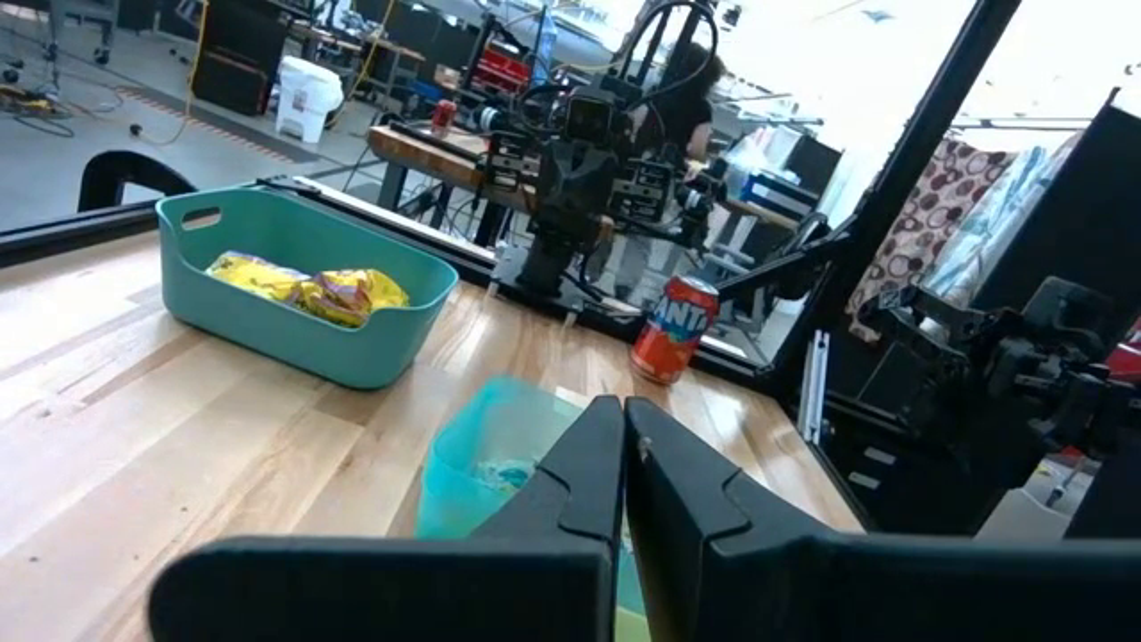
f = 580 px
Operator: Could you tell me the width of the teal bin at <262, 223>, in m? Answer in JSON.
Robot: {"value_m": 0.193}
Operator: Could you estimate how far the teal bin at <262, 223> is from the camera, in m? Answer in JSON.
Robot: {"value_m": 0.511}
